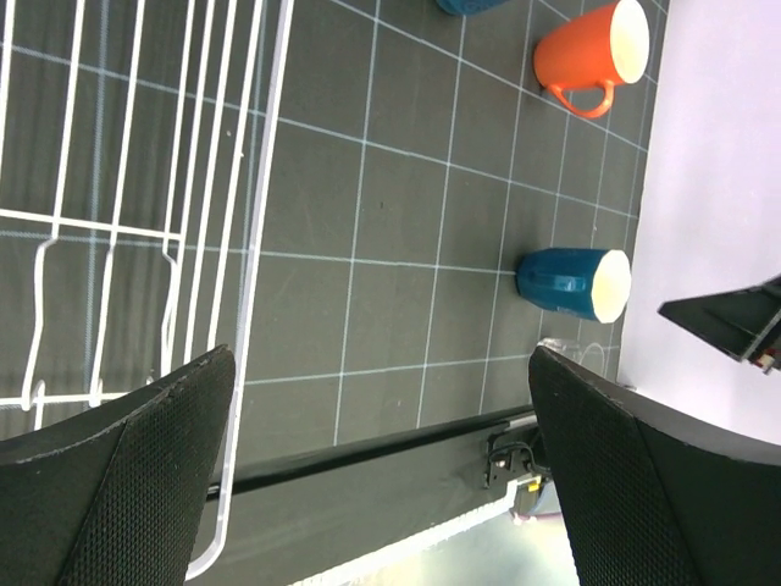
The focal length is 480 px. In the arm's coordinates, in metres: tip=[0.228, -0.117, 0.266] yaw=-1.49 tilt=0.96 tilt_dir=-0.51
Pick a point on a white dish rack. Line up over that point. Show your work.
White dish rack: at (33, 397)
Going straight down, the gripper lands at: (165, 284)
Offset right in the picture ≈ -0.084 m
Offset up in the picture ≈ -0.066 m
Picture right, in the arm's axes = (cos(yaw), sin(yaw)) = (cos(-1.49), sin(-1.49)) = (0.081, -0.997)
Picture up, in the arm's axes = (-sin(yaw), cos(yaw)) = (0.997, 0.081)
Move = offset right · picture right + offset up · picture up = -0.084 · (0.081, -0.997) + (-0.066) · (0.997, 0.081) = (-0.073, 0.078) m
Goal = tip + move = (0.228, -0.117) + (-0.073, 0.078) = (0.155, -0.039) m
Distance to move = √((-0.073)² + 0.078²) = 0.107 m
Lined up to begin with (within 0.02 m)? 0.107 ≥ 0.02, so no
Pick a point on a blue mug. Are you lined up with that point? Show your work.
Blue mug: at (583, 283)
Going straight down, the gripper lands at: (165, 284)
Offset right in the picture ≈ 0.390 m
Offset up in the picture ≈ -0.017 m
Picture right, in the arm's axes = (cos(yaw), sin(yaw)) = (cos(-1.49), sin(-1.49)) = (0.081, -0.997)
Picture up, in the arm's axes = (-sin(yaw), cos(yaw)) = (0.997, 0.081)
Move = offset right · picture right + offset up · picture up = 0.390 · (0.081, -0.997) + (-0.017) · (0.997, 0.081) = (0.015, -0.390) m
Goal = tip + move = (0.228, -0.117) + (0.015, -0.390) = (0.243, -0.507) m
Distance to move = √(0.015² + (-0.390)²) = 0.390 m
Lined up (within 0.02 m)? 0.390 ≥ 0.02, so no
